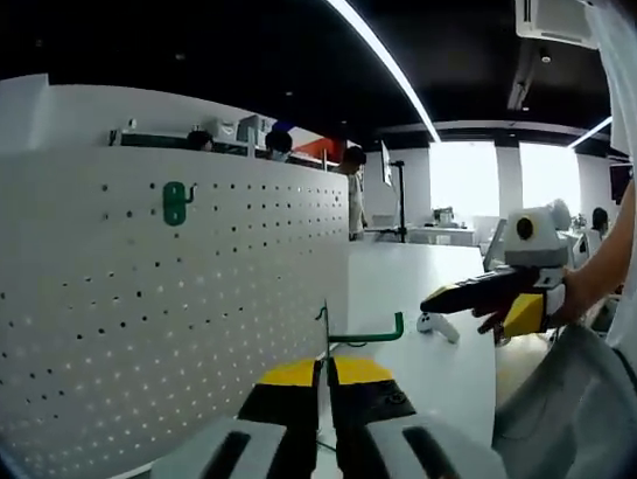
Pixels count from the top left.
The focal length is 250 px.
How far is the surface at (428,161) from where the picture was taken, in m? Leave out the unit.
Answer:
4.914
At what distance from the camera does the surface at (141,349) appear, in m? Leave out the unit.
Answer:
0.186
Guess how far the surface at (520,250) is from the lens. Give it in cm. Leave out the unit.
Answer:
20.0
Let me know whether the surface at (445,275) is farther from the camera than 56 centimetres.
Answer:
yes
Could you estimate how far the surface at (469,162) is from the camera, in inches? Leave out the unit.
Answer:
178.8
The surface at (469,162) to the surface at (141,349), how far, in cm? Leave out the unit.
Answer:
589.1
